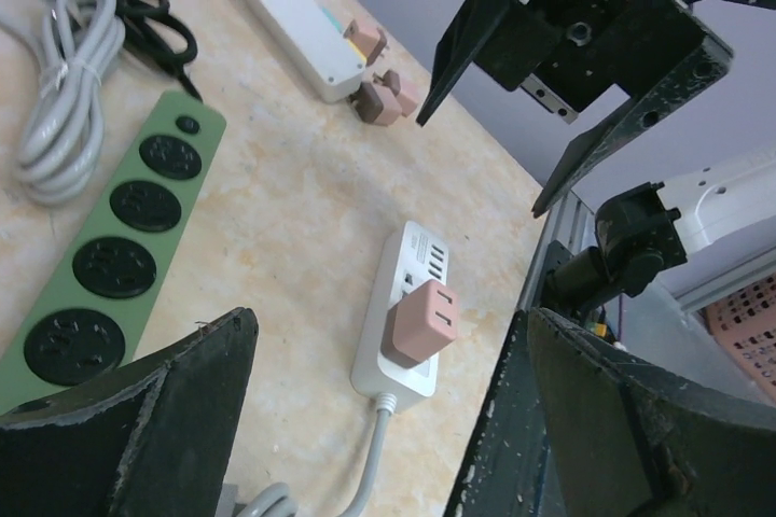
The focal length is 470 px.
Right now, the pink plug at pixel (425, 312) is 0.131m from the gripper tips.
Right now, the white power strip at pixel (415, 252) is 0.235m from the gripper tips.
